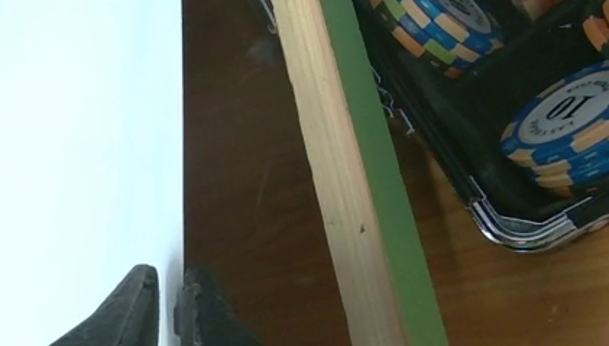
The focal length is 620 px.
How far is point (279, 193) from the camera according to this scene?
0.25m

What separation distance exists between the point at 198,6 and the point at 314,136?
151mm

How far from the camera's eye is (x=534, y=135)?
18.1cm

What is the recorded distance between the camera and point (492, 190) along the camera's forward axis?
0.17m

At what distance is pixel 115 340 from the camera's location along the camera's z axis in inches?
3.58

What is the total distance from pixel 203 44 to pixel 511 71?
0.463 ft

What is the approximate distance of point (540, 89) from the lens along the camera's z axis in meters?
0.20

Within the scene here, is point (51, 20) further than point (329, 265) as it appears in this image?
Yes

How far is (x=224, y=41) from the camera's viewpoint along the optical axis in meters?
0.28

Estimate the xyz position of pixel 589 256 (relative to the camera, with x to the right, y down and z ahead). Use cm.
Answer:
(8.1, 2.5, 19.6)

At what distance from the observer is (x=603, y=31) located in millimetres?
169

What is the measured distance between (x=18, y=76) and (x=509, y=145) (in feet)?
0.80

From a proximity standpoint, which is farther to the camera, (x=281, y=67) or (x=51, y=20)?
(x=51, y=20)

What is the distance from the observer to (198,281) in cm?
12.6

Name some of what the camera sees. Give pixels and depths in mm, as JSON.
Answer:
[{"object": "thin sheet", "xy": [45, 152], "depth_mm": 282}]

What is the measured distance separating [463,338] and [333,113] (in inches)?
3.56

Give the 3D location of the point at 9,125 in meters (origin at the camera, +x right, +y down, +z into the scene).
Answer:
(-0.156, -0.026, 0.309)

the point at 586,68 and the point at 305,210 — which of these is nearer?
the point at 586,68
